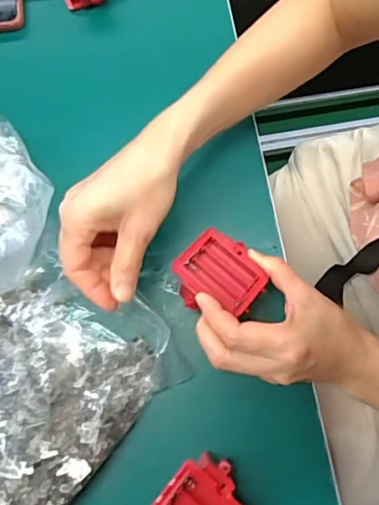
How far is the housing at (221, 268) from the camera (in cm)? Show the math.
Opposite edges: (187, 248), (248, 310)
True size ≈ 7.0 cm
Size in the image = √((248 - 187)² + (310 - 248)²) = 87 px
Focal length ≈ 470 px
Depth = focal length × true size / size in the image = 470 × 7.0 / 87 = 37.8 cm
